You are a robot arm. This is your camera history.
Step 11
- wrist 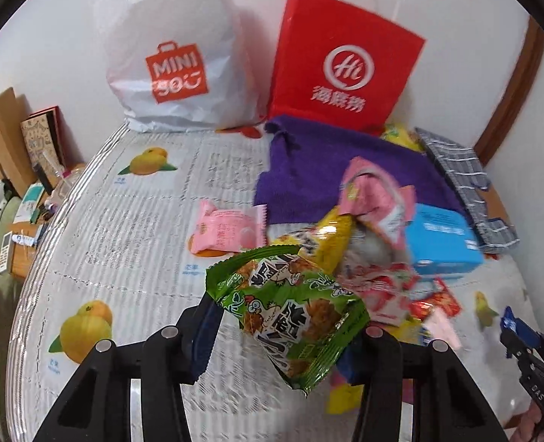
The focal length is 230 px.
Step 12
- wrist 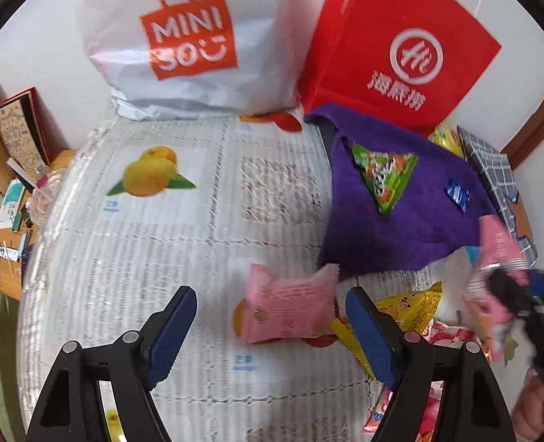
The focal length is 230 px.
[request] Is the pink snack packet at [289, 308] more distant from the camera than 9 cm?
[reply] Yes
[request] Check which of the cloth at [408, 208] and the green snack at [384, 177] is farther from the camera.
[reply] Ranking the cloth at [408, 208] and the green snack at [384, 177] by depth, the farther comes out as the cloth.
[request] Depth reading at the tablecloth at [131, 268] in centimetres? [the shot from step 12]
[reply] The camera sees the tablecloth at [131, 268] at a depth of 15.3 cm.
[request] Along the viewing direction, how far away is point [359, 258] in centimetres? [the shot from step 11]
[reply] From the look of it, point [359, 258] is 23.7 cm from the camera.
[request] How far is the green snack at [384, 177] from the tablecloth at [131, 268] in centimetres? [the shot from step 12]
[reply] distance from the green snack at [384, 177] to the tablecloth at [131, 268] is roughly 24.3 cm
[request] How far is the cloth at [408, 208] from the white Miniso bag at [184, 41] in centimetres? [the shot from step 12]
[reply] The estimated distance from the white Miniso bag at [184, 41] to the cloth at [408, 208] is 31.1 cm.
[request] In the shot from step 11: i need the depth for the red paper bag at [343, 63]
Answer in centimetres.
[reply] From the look of it, the red paper bag at [343, 63] is 31.1 cm from the camera.
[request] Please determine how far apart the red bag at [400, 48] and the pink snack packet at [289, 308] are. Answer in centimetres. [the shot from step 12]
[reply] A straight line from the red bag at [400, 48] to the pink snack packet at [289, 308] would be 32.0 cm long.
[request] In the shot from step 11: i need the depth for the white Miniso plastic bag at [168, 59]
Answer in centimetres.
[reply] The camera is separated from the white Miniso plastic bag at [168, 59] by 25.5 cm.
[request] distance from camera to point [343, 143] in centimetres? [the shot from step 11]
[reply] Seen from the camera, point [343, 143] lies at a depth of 40.6 cm.
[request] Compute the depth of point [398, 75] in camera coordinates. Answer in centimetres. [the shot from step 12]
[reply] The camera sees point [398, 75] at a depth of 23.6 cm.
